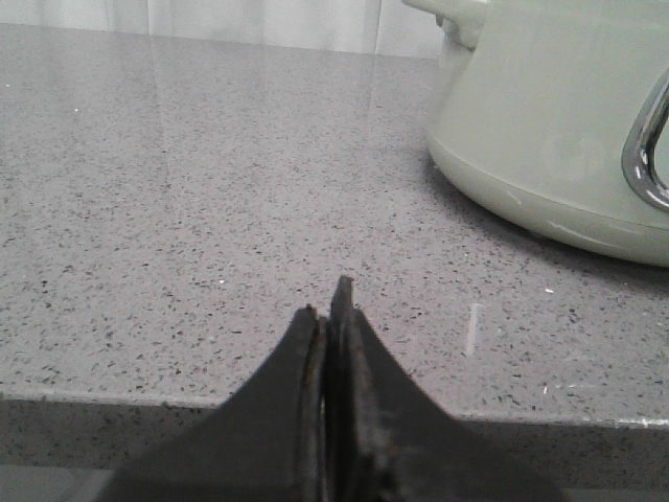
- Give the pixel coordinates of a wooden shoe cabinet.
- No wooden shoe cabinet in view, so I can't say.
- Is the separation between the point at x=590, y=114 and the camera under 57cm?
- yes
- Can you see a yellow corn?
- no
